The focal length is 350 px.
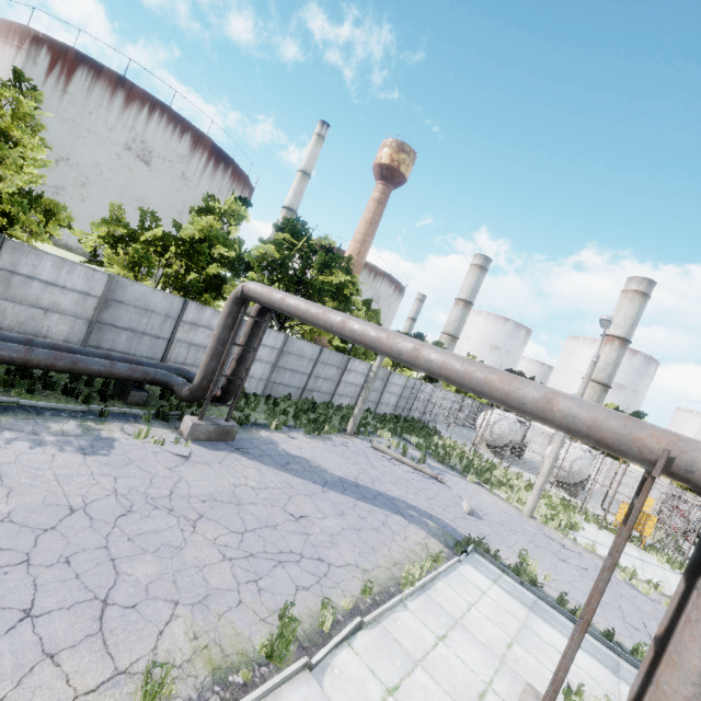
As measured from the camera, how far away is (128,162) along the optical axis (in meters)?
61.8

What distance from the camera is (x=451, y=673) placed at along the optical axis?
20.9 feet

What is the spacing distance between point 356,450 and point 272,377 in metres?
6.35

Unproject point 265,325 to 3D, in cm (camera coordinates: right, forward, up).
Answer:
(-289, 1193, 84)

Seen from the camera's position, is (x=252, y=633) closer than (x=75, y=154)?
Yes

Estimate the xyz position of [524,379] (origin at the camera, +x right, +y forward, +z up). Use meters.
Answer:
(2.83, 5.71, -0.47)

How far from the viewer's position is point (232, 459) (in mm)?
10930

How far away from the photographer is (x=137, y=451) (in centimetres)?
920

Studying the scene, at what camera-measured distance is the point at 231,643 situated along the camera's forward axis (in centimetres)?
524

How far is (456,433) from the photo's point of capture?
1423 inches

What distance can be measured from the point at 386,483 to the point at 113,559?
1021cm

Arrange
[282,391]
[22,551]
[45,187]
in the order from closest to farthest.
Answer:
[22,551], [282,391], [45,187]

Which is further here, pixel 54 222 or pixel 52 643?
pixel 54 222

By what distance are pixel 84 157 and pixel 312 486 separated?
7406 centimetres

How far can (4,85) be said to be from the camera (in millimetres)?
10945

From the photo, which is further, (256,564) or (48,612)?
(256,564)

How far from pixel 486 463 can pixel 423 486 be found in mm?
12925

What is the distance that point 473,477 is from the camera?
19984 mm

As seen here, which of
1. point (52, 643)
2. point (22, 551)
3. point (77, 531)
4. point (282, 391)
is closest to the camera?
point (52, 643)

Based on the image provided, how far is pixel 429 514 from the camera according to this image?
42.7 feet

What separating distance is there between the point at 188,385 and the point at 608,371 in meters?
90.3

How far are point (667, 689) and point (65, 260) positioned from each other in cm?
1651

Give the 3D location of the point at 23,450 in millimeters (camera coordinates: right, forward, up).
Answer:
(-6982, 7484, -2140)
